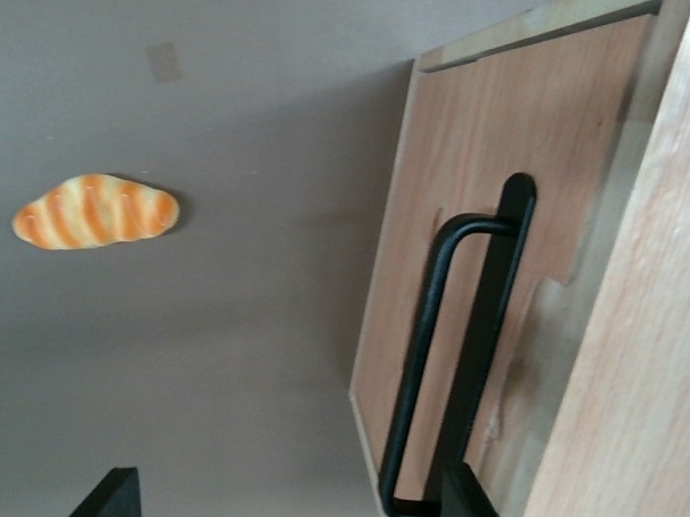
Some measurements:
If you measured from the camera, would the spot at pixel column 43, row 207 or the spot at pixel column 333, row 283 be closer?
Answer:
The spot at pixel column 43, row 207.
The spot at pixel column 366, row 118 is it farther from camera than the spot at pixel column 638, row 397?
Answer:
Yes.
please estimate depth for the spot at pixel column 410, row 394
Answer:
0.247 meters.
i need the depth for the spot at pixel column 25, row 28
Answer:
0.418 meters.
Give an estimate of the distance between the spot at pixel column 366, row 118 and the spot at pixel column 410, row 394.
Answer:
0.294 meters.
How far would I have to move to get from the spot at pixel column 25, row 28 to the spot at pixel column 43, row 207 in a straight line?
Answer:
0.145 meters.
Compute the norm of the vector from the spot at pixel column 333, row 283 to the spot at pixel column 638, row 397.
Answer:
0.340 meters.
